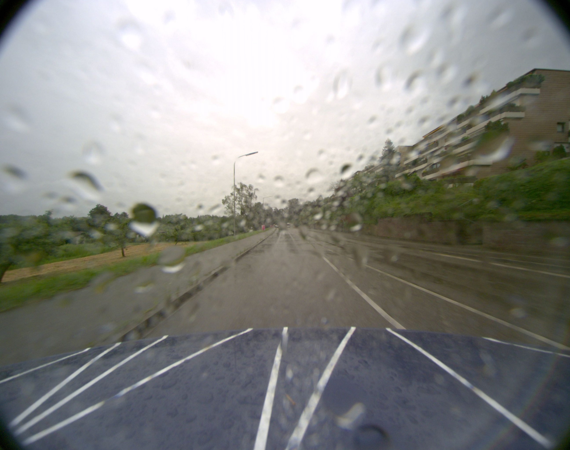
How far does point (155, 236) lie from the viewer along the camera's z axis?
1945 inches

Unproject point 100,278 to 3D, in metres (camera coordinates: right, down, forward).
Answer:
(-5.09, 1.42, 5.49)

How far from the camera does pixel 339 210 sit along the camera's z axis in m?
39.3

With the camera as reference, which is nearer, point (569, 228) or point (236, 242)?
point (569, 228)

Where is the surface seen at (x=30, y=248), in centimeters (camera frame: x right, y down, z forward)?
(-1489, 123, 1163)

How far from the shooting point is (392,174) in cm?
4557

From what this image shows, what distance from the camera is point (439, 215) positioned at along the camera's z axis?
48.8ft

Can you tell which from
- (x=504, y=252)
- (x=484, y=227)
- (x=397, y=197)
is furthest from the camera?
(x=397, y=197)

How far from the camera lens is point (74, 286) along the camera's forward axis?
4.78 m

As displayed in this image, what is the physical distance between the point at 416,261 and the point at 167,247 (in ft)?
111

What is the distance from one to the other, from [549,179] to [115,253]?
137ft

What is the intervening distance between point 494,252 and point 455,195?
936cm

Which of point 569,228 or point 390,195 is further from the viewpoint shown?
point 390,195

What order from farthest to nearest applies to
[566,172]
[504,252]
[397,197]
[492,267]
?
[397,197] → [504,252] → [566,172] → [492,267]

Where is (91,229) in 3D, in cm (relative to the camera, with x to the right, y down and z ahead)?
(-6128, 61, 6314)

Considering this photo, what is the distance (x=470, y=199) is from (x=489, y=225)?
23.1 feet

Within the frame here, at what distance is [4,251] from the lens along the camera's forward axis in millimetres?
11891

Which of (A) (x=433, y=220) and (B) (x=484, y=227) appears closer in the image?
(B) (x=484, y=227)

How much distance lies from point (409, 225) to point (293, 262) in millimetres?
12012

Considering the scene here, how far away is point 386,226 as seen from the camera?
63.2 ft

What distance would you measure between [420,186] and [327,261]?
14928 millimetres

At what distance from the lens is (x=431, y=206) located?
15579 mm

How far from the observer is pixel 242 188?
53734mm
